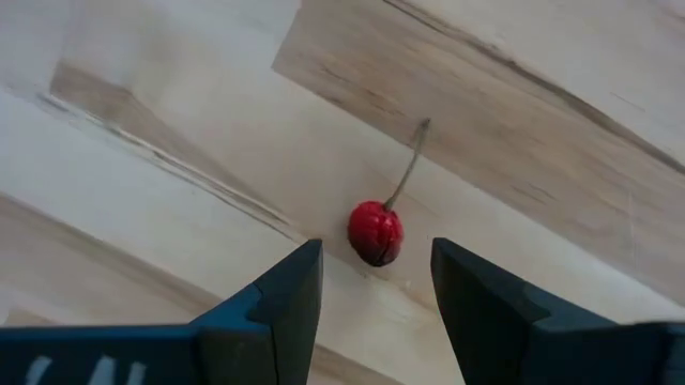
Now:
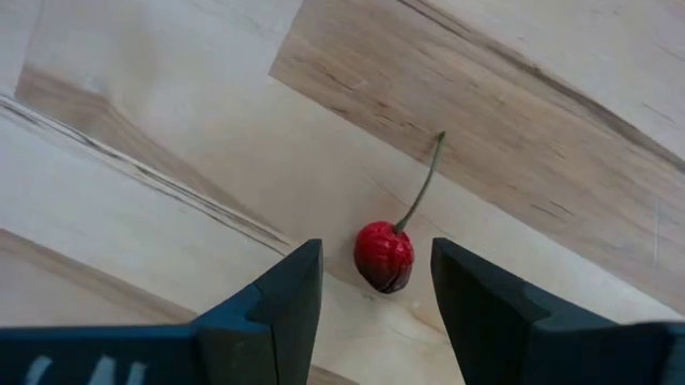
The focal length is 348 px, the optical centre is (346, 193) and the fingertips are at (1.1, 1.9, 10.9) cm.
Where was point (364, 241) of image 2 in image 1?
[357, 218]
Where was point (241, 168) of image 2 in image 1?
[246, 153]
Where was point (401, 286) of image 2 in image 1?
[391, 259]
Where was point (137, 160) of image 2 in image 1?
[155, 146]
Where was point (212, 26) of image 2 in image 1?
[222, 25]
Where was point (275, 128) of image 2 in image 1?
[277, 117]
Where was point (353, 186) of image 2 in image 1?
[346, 168]
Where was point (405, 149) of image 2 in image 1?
[393, 134]
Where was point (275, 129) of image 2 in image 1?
[277, 118]
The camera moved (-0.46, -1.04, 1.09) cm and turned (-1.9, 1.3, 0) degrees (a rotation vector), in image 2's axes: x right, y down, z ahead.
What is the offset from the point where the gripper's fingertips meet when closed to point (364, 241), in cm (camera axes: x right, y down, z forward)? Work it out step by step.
In image 1: (357, 218)
Lens distortion: small
With the camera's turn undone = (357, 218) rotated by (1.9, -1.3, 0) degrees = (349, 206)
Disparity in y = 206 - 241 = -35 px
Pixels from centre = 206 - 193 = 13 px
Depth = (focal length * move down - pixels from centre * move ahead) / disparity = (348 * (-1.04) - 13 * 1.09) / (-35) = (-361.92 - 14.17) / (-35) = -376.09 / (-35) = 10.7 cm
Right of the camera = (x - centre x) * depth / focal length = (364 - 346) * 10.7 / 348 = 0.6 cm
Down from the camera = (y - centre y) * depth / focal length = (241 - 193) * 10.7 / 348 = 1.5 cm
From the fingertips = (right, down, depth) - fingertips = (0.6, 1.5, 10.7) - (1.1, 1.9, 10.9) = (-0.5, -0.4, -0.2) cm
Between the fingers? yes
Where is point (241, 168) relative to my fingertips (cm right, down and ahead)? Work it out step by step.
In image 1: (246, 153)
Lens distortion: small
With the camera's turn undone = (246, 153) rotated by (1.9, -1.3, 0) degrees = (237, 141)
Disparity in y = 141 - 168 = -27 px
Pixels from centre = 141 - 193 = -52 px
Depth = (focal length * move down - pixels from centre * move ahead) / disparity = (348 * (-1.04) - (-52) * 1.09) / (-27) = (-361.92 - (-56.68)) / (-27) = -305.24 / (-27) = 11.3 cm
Right of the camera = (x - centre x) * depth / focal length = (241 - 346) * 11.3 / 348 = -3.4 cm
Down from the camera = (y - centre y) * depth / focal length = (168 - 193) * 11.3 / 348 = -0.8 cm
From the fingertips = (right, down, depth) - fingertips = (-3.4, -0.8, 11.3) - (1.1, 1.9, 10.9) = (-4.5, -2.7, 0.4) cm
Between the fingers? no
